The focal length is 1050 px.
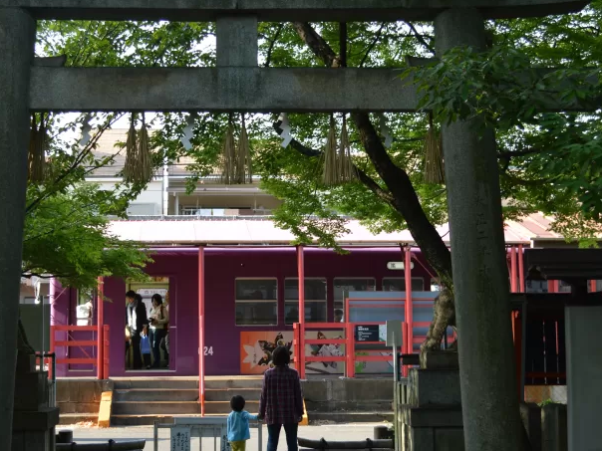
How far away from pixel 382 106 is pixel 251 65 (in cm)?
108

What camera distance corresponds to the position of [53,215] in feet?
45.5

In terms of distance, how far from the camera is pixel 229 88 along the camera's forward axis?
815cm

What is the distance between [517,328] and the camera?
1006 cm

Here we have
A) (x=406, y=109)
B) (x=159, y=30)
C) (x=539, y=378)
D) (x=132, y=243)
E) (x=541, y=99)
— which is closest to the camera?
(x=541, y=99)

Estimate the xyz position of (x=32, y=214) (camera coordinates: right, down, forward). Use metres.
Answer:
(-3.57, -0.15, 13.73)

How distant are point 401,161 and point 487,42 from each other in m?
3.16

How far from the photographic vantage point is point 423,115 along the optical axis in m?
13.4

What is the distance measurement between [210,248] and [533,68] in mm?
16599

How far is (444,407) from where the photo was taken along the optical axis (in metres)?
10.8

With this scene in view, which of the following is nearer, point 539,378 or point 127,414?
point 539,378

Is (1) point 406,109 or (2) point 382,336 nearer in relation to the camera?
(1) point 406,109

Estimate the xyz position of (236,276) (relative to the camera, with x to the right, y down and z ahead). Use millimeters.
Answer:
(-1615, 1275, 26260)

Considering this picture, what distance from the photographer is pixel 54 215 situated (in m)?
13.9

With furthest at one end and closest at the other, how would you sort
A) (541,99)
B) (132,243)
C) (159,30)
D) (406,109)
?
(132,243), (159,30), (406,109), (541,99)

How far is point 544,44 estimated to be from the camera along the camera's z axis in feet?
39.2

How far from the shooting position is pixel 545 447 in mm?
9182

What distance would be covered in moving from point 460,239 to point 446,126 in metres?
0.90

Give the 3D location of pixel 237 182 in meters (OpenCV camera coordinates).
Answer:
(-0.53, -0.36, 8.75)

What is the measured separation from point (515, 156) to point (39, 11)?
21.1 ft

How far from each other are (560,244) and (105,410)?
10926 mm

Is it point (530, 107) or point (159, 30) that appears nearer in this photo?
point (530, 107)

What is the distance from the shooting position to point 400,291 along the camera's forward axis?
26.2 m
